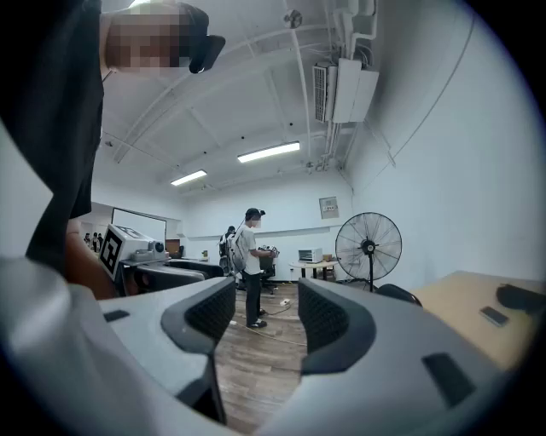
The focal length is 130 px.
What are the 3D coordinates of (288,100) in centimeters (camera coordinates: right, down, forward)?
(40.3, -205.1, 174.4)

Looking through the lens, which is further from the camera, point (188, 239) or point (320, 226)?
point (188, 239)

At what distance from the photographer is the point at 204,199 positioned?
447.8cm

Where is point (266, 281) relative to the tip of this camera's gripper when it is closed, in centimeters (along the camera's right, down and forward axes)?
(3.7, 176.5, 334.6)

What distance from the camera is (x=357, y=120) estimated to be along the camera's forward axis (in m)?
1.475

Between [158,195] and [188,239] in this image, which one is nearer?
[158,195]

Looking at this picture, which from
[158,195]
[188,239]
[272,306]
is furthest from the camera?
[188,239]

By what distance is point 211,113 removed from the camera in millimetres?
1894

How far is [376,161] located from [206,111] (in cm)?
314.8

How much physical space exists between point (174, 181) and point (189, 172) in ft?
2.360

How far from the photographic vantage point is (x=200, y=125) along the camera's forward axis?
2.113 m

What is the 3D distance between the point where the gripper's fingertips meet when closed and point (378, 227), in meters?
1.680

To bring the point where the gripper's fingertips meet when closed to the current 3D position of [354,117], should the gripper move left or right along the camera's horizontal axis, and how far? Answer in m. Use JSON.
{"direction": "right", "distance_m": 1.366}

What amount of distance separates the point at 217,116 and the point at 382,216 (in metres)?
3.053

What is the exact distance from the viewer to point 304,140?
100.95 inches

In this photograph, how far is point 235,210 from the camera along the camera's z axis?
13.209 ft

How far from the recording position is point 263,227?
145.49 inches

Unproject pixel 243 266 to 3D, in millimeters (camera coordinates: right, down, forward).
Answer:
(-284, 622, 1587)

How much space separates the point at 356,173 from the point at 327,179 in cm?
84.7

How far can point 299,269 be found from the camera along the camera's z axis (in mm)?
3282

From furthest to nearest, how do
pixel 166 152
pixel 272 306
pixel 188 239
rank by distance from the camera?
pixel 188 239
pixel 166 152
pixel 272 306

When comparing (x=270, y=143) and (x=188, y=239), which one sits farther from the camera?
(x=188, y=239)

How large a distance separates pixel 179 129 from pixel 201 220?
306.2 centimetres

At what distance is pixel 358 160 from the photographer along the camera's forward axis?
233.4cm

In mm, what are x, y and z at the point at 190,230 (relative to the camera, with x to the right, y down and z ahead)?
(-2856, 471, 4499)

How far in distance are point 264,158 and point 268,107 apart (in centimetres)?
136.2

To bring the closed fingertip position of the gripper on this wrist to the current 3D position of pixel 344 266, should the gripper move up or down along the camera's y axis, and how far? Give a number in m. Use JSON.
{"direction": "down", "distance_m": 0.516}
